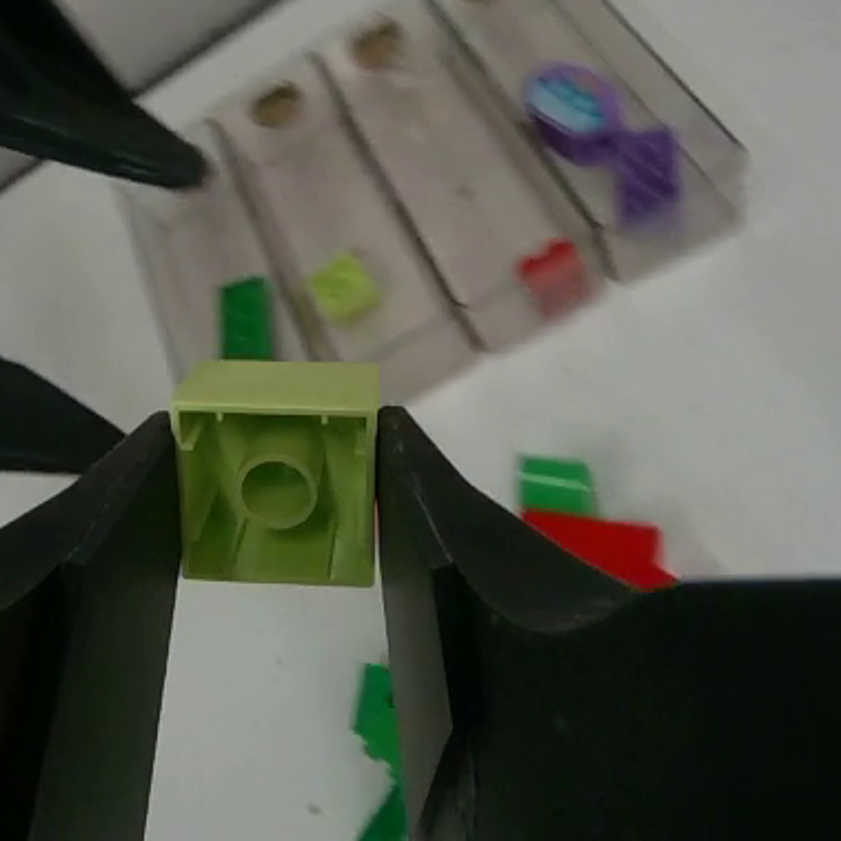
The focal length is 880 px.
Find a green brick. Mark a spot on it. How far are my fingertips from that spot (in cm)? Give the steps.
Where the fingertips would meet: pixel (281, 428), depth ≈ 14.9 cm
Green brick: pixel (276, 440), depth ≈ 13.2 cm
Forward = object depth - fingertip depth = 13.2 - 14.9 = -1.7 cm
Right of the fingertips ≈ 0.0 cm
Down from the fingertips ≈ 0.0 cm
Straight-line distance = √(forward² + right² + down²) = √((-1.7)² + 0.0² + 0.0²) = 1.7 cm
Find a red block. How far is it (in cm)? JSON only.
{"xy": [611, 546], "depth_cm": 38.4}
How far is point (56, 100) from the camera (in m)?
0.19
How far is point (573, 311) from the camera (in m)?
0.47
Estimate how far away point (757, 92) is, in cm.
49.3
